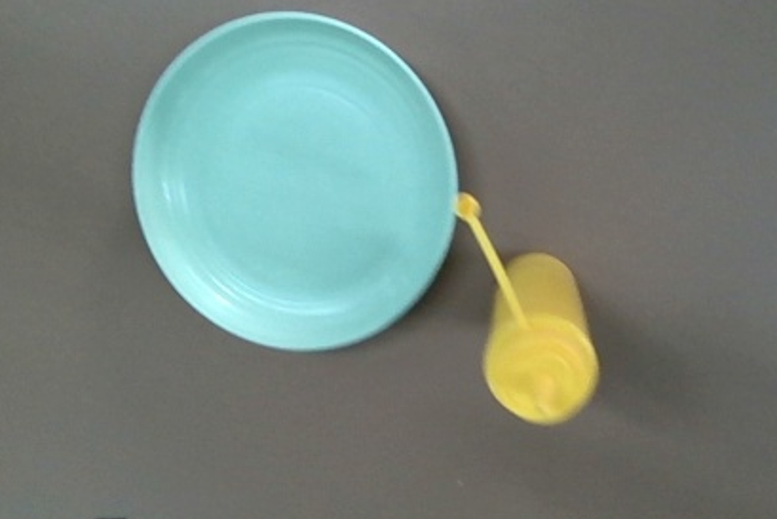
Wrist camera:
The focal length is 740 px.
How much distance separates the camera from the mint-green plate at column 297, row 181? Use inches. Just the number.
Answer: 17.9
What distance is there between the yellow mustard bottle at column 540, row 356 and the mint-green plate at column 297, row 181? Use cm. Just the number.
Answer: 21.2
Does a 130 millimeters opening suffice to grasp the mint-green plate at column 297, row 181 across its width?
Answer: No
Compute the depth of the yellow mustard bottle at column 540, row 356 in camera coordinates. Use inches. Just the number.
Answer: 12.0
